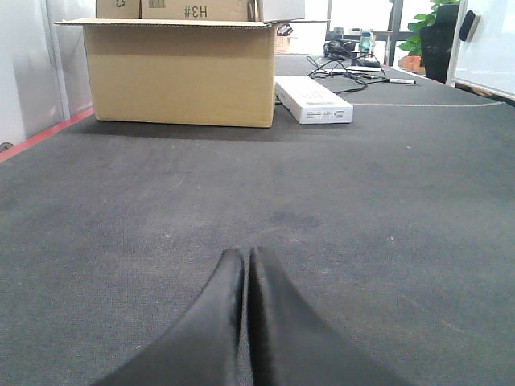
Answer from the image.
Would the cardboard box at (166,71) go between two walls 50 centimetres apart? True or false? True.
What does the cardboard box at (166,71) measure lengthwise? 44.9 centimetres.
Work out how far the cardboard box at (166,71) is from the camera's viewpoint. 96.1 centimetres.
